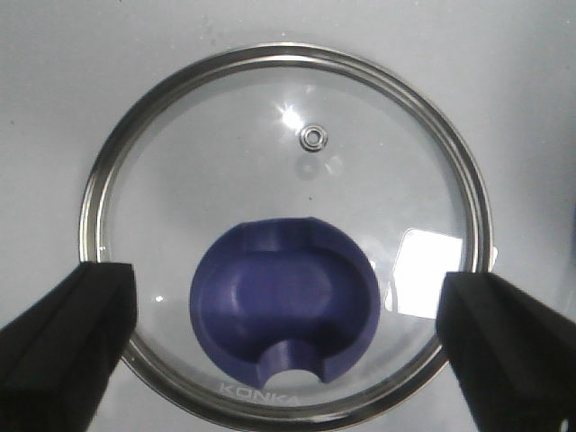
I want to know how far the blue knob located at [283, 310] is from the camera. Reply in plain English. Estimated at 0.150 m.
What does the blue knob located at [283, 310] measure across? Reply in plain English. My estimate is 0.061 m.
